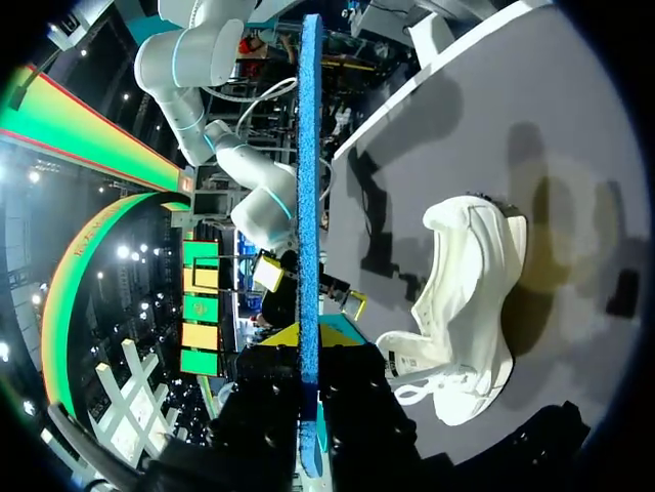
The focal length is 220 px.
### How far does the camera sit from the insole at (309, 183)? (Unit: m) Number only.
0.06

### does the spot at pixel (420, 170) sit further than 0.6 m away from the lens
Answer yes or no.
no

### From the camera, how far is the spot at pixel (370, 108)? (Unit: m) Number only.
2.06

